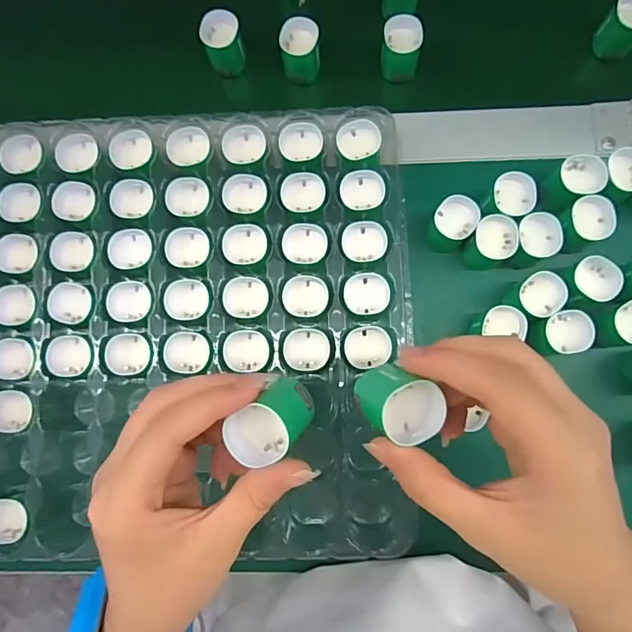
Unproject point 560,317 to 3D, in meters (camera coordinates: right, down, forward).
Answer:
(0.162, 0.001, 0.306)

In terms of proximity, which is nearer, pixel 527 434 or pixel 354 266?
pixel 527 434

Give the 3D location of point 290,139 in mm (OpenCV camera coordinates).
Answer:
(-18, -124, 329)

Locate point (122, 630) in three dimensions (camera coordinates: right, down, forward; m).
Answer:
(-0.087, 0.142, 0.209)

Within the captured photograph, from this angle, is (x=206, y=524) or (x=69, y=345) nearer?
(x=206, y=524)

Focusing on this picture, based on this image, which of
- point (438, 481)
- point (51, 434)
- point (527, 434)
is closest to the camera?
point (527, 434)

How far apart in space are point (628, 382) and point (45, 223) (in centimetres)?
41.9

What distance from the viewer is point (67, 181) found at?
1.081 feet

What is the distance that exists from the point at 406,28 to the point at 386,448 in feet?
0.996

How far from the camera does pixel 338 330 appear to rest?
0.986 feet

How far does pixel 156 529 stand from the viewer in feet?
0.597

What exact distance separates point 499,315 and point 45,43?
180.2 cm

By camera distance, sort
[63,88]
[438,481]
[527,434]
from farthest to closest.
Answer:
[63,88] → [438,481] → [527,434]

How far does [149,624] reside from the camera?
0.207 metres

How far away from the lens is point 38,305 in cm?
31.6

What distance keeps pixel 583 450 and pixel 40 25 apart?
1.880m

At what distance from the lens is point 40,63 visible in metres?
1.583

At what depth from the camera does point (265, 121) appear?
12.59 inches

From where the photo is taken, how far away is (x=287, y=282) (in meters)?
0.310

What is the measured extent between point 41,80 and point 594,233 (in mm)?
1877

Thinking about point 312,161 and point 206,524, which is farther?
point 312,161

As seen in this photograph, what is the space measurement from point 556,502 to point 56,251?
1.079 ft

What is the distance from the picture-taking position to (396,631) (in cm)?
23.7
